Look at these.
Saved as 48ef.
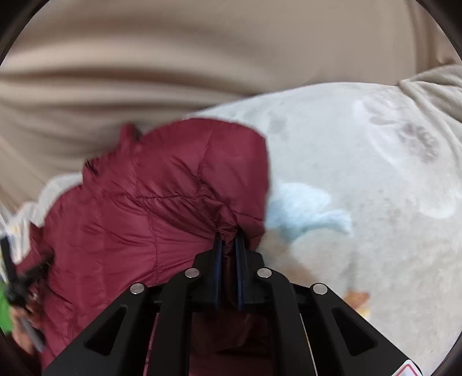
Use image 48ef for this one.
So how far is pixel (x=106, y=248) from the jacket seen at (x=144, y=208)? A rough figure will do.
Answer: 73 mm
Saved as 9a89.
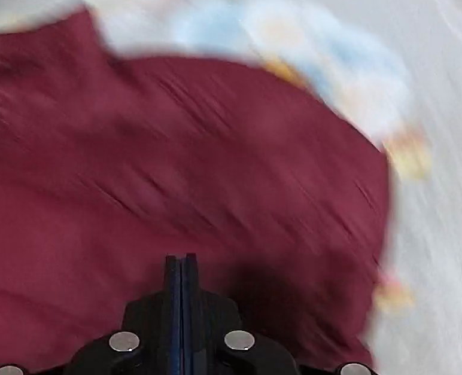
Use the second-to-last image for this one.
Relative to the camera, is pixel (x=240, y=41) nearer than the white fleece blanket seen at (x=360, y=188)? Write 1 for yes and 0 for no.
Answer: 0
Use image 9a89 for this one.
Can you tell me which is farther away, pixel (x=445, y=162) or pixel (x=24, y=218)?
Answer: pixel (x=445, y=162)
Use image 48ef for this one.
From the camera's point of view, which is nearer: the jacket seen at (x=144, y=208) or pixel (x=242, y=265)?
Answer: pixel (x=242, y=265)
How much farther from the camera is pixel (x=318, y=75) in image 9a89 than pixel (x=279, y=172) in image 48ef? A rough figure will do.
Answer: 47 mm
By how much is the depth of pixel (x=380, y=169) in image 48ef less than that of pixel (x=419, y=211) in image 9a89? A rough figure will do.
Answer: 94 mm
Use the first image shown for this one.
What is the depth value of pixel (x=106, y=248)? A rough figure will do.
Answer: 164 mm
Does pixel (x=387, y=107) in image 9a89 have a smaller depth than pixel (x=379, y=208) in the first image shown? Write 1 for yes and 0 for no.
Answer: 0
